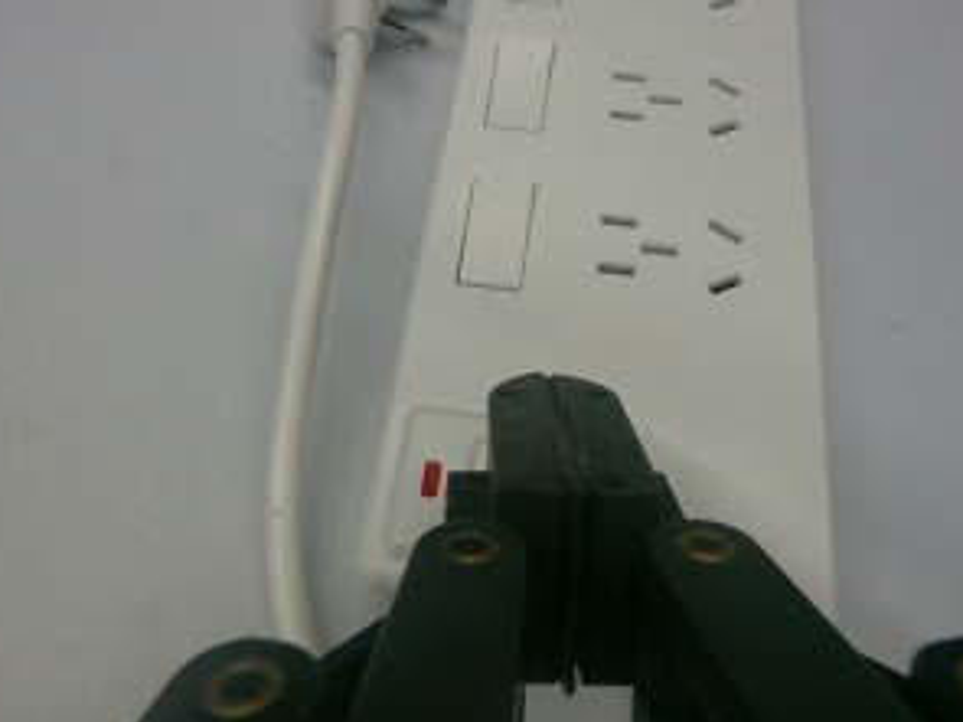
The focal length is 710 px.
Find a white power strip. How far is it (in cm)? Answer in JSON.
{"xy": [618, 249], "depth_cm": 15.1}
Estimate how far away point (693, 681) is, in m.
0.062
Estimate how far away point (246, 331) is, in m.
0.171
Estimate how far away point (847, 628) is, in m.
0.144
